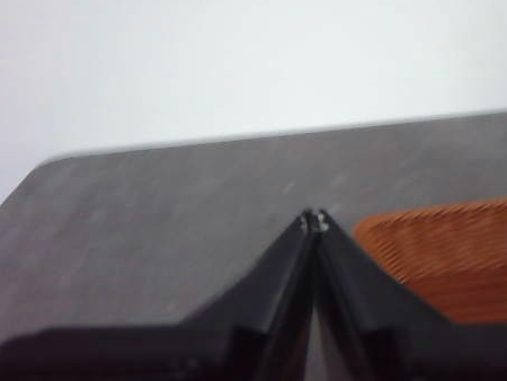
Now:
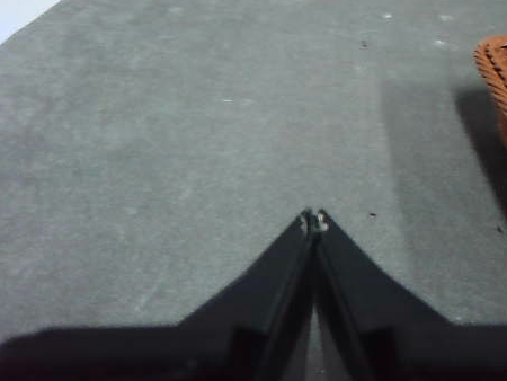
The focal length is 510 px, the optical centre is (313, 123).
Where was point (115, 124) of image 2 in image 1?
hidden
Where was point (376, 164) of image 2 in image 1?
hidden
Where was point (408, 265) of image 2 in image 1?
out of view
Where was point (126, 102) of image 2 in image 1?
hidden
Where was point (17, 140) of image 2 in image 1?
out of view
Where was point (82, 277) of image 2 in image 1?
out of view
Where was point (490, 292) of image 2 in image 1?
out of view
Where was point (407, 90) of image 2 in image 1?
hidden
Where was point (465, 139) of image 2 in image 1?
hidden
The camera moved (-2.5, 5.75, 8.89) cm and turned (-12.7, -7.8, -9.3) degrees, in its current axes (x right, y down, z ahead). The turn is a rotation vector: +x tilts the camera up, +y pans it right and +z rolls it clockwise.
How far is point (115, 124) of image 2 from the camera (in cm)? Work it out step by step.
Match in image 1: hidden, so can't triangulate
Depth by eye ≈ 37.1 cm
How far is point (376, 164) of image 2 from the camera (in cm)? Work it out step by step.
Match in image 1: hidden, so can't triangulate
Depth by eye ≈ 34.4 cm
